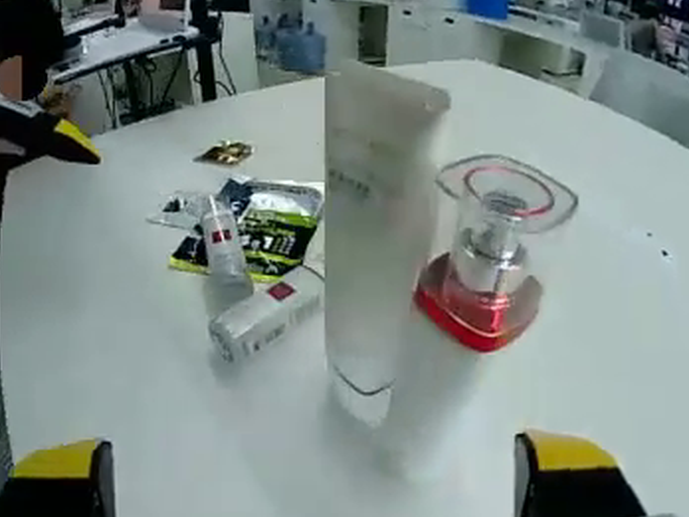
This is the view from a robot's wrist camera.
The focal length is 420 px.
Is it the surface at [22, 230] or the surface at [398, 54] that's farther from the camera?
surface at [398, 54]
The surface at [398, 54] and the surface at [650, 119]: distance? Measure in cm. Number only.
229.2
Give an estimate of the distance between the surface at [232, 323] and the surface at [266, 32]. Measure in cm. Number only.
422.2
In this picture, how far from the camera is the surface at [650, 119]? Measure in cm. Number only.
81.0
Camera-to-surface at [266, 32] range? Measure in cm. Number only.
371.1
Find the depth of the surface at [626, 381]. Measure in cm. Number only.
24.5
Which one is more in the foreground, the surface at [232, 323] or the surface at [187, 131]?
surface at [232, 323]
